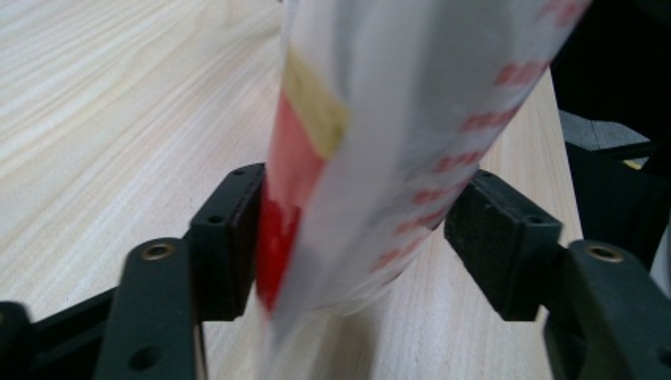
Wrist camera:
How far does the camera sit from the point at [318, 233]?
7.3cm.
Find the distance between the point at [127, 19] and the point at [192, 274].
23.7cm.
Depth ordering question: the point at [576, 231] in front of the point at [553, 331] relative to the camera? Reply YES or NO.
NO.
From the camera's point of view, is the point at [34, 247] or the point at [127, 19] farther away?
The point at [127, 19].
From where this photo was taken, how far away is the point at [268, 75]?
21.5cm.
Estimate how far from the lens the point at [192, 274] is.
6.6cm.
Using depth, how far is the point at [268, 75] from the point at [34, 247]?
14.6cm.
